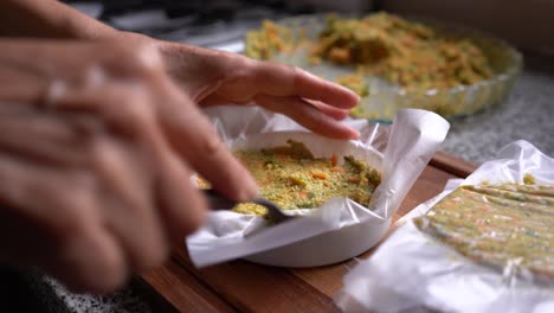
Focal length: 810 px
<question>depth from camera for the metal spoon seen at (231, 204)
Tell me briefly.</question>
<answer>45.5 centimeters.</answer>
